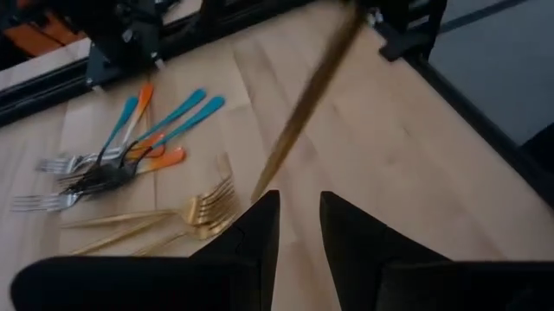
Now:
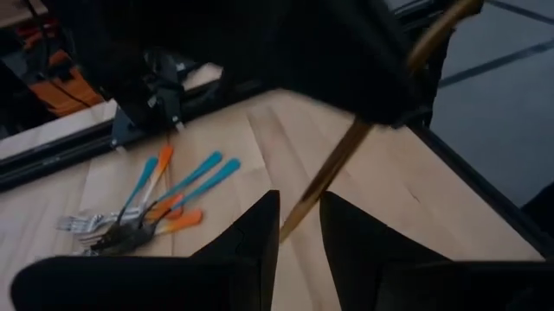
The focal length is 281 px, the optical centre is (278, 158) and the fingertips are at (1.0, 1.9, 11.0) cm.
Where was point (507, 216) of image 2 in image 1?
[505, 152]
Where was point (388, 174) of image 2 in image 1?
[379, 109]
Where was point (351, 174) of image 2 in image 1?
[340, 107]
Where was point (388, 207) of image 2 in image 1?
[377, 142]
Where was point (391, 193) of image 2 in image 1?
[382, 128]
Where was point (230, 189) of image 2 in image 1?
[214, 127]
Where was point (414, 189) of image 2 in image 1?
[407, 124]
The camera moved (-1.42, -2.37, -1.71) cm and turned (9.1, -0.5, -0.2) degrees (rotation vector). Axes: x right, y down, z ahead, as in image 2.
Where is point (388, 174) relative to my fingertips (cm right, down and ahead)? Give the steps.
In image 1: (379, 109)
Lens distortion: small
Corrected for the turn = (379, 109) rotated by (-9.1, 0.5, 0.2) degrees = (380, 154)
Parallax in y = 154 - 174 = -20 px
Pixels from centre = 154 - 158 = -4 px
Depth = (focal length · move down - pixels from centre · move ahead) / parallax = (281 · (-2.37) - (-4) · (-1.71)) / (-20) = (-665.97 - 6.84) / (-20) = -672.81 / (-20) = 33.6 cm
Right of the camera = (x - centre x) · depth / focal length = (388 - 278) · 33.6 / 281 = 13.2 cm
Down from the camera = (y - centre y) · depth / focal length = (174 - 158) · 33.6 / 281 = 1.9 cm
From the fingertips = (right, down, depth) - fingertips = (13.2, 1.9, 33.6) - (1.0, 1.9, 11.0) = (12.2, 0.0, 22.6) cm
Between the fingers? no
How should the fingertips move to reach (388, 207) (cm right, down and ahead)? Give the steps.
In image 1: (377, 142)
Lens distortion: small
Corrected for the turn = (377, 142) rotated by (-9.1, 0.5, 0.2) degrees = (380, 187)
Parallax in y = 187 - 207 = -20 px
Pixels from centre = 187 - 158 = 29 px
Depth = (focal length · move down - pixels from centre · move ahead) / parallax = (281 · (-2.37) - 29 · (-1.71)) / (-20) = (-665.97 - (-49.59)) / (-20) = -616.38 / (-20) = 30.8 cm
Right of the camera = (x - centre x) · depth / focal length = (388 - 278) · 30.8 / 281 = 12.1 cm
Down from the camera = (y - centre y) · depth / focal length = (207 - 158) · 30.8 / 281 = 5.4 cm
From the fingertips = (right, down, depth) - fingertips = (12.1, 5.4, 30.8) - (1.0, 1.9, 11.0) = (11.1, 3.5, 19.8) cm
Between the fingers? no
